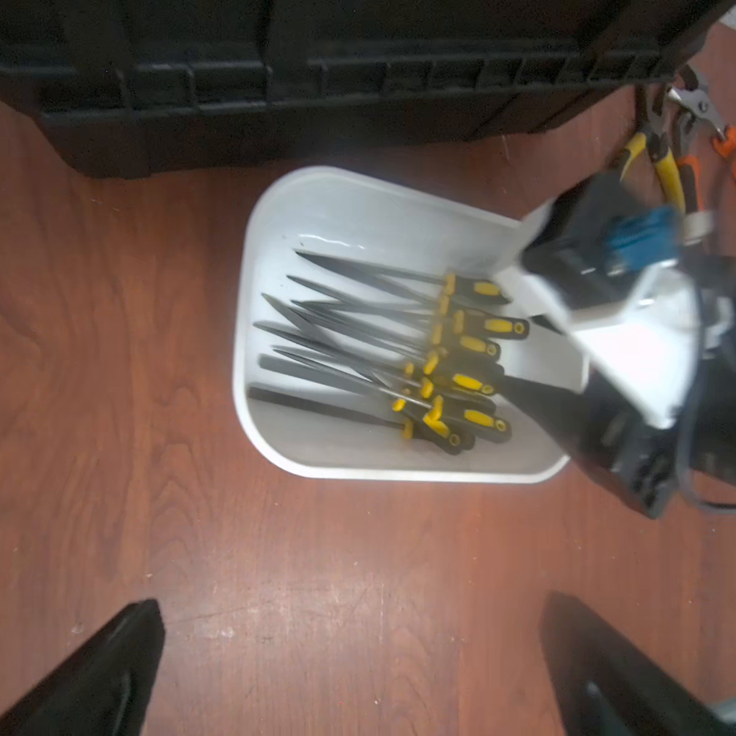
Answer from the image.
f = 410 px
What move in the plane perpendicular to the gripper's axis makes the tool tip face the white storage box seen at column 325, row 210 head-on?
0.020 m left, then 0.057 m up

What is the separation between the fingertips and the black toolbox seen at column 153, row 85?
0.192 m

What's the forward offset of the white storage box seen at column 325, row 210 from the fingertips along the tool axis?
0.226 m

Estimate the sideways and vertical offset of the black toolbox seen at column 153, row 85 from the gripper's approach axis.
0.081 m left, then 0.111 m up

